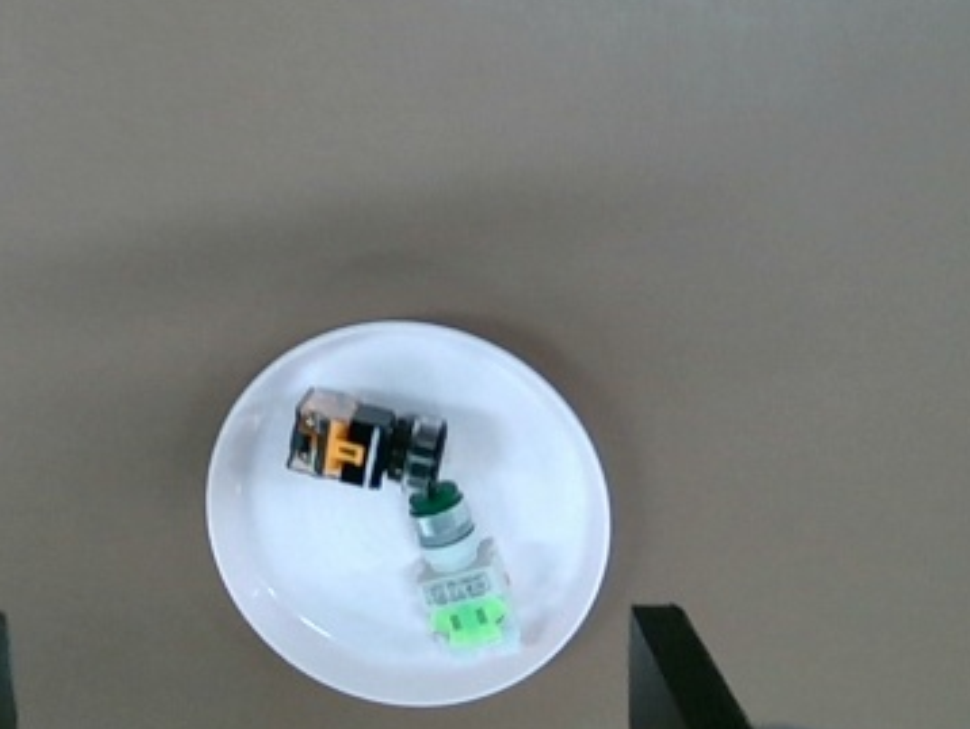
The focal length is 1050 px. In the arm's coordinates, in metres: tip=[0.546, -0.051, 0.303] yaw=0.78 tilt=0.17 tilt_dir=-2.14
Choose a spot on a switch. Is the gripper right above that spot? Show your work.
Switch: at (453, 594)
Spot straight below the gripper: (475, 271)
Gap right in the image: about -0.008 m
Gap up in the image: about -0.140 m
Image right, in the arm's axes = (cos(yaw), sin(yaw)) = (cos(0.78), sin(0.78)) = (0.711, 0.703)
Image up, in the arm's axes = (-sin(yaw), cos(yaw)) = (-0.703, 0.711)
Move = gap right * image right + gap up * image up = -0.008 * (0.711, 0.703) + (-0.140) * (-0.703, 0.711) = (0.093, -0.105) m
Goal = tip + move = (0.546, -0.051) + (0.093, -0.105) = (0.639, -0.156) m
Distance to move = sqrt(0.093^2 + (-0.105)^2) = 0.140 m
Lined up (within 0.02 m)? 0.140 >= 0.02, so no
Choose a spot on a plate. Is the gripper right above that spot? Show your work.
Plate: at (304, 578)
Spot straight below the gripper: (475, 271)
Gap right in the image: about -0.081 m
Gap up in the image: about -0.149 m
Image right, in the arm's axes = (cos(yaw), sin(yaw)) = (cos(0.78), sin(0.78)) = (0.711, 0.703)
Image up, in the arm's axes = (-sin(yaw), cos(yaw)) = (-0.703, 0.711)
Move = gap right * image right + gap up * image up = -0.081 * (0.711, 0.703) + (-0.149) * (-0.703, 0.711) = (0.047, -0.163) m
Goal = tip + move = (0.546, -0.051) + (0.047, -0.163) = (0.593, -0.214) m
Distance to move = sqrt(0.047^2 + (-0.163)^2) = 0.170 m
Lined up (within 0.02 m)? 0.170 >= 0.02, so no
